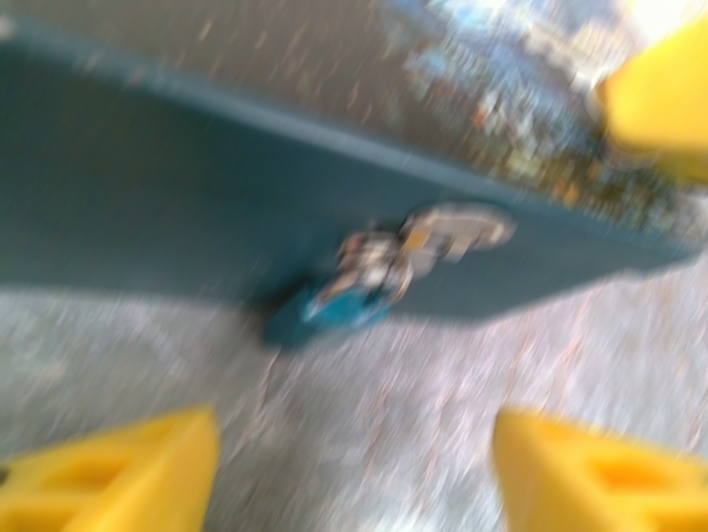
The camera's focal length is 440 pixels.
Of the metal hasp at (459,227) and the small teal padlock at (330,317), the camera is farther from the small teal padlock.
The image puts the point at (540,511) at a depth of 7.2cm.
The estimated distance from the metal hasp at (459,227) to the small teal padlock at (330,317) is 3.9cm.
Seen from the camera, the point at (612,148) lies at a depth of 9.4cm.
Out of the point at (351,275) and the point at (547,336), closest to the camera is the point at (351,275).
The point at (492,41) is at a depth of 8.5cm.
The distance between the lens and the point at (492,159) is 7.0cm.
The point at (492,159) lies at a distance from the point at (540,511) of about 5.9cm.
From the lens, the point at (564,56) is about 10.2cm away.
